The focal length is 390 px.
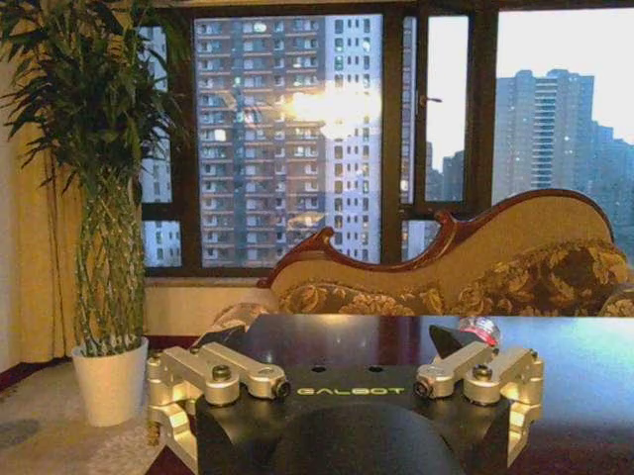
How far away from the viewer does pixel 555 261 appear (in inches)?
58.38

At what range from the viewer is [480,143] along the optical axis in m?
2.328

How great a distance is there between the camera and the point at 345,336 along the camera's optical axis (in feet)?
1.920

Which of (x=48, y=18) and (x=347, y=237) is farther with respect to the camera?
(x=347, y=237)

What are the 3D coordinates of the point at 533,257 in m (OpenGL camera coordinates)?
(0.825, -0.061, -1.506)

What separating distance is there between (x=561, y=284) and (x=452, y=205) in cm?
95.7

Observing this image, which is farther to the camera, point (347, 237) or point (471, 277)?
point (347, 237)

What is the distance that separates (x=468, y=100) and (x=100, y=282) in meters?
2.152

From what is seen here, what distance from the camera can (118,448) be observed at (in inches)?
56.71

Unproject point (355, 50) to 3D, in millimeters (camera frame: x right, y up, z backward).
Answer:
(212, 1121, -2294)

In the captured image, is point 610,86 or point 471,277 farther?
point 610,86

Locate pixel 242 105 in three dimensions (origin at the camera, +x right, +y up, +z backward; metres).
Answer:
(-0.455, 0.811, -2.323)

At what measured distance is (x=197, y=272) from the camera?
241.0cm

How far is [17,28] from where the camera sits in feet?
5.628

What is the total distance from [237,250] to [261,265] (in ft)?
0.564

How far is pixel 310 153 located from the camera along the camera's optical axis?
2.363 m

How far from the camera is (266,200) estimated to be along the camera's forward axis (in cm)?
238.8

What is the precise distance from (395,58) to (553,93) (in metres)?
0.961

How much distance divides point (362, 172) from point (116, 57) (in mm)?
1380

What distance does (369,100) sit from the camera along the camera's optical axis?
2330 mm

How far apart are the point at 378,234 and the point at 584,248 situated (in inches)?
45.05
